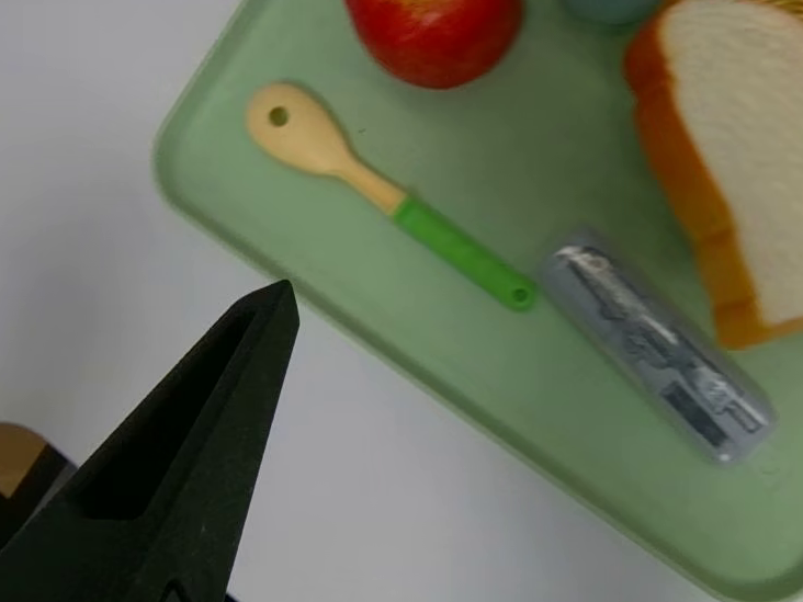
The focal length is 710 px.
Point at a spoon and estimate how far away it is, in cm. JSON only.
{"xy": [292, 127], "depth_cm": 34.2}
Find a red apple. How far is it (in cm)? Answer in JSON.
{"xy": [433, 1], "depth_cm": 28.7}
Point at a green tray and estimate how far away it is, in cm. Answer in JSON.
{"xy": [516, 149], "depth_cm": 34.3}
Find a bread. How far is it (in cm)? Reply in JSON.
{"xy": [799, 212], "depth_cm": 23.9}
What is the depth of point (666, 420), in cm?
32.1
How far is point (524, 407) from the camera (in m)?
0.333
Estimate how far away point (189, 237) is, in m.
0.370
